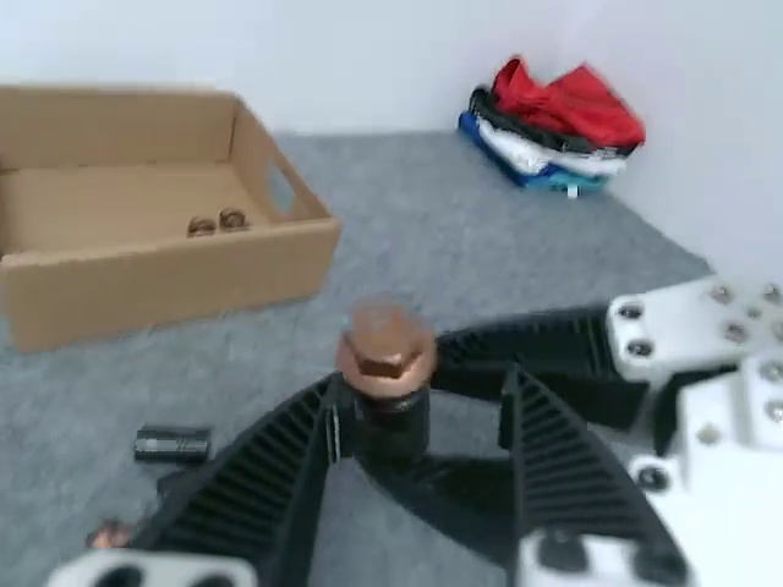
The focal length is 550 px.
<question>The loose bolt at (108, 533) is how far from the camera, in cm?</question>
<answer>23.6 cm</answer>
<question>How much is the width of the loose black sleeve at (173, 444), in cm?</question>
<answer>1.8 cm</answer>
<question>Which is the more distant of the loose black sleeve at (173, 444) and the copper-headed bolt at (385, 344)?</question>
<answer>the loose black sleeve</answer>
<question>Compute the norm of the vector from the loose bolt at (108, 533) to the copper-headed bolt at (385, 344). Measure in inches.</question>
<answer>7.4 in</answer>
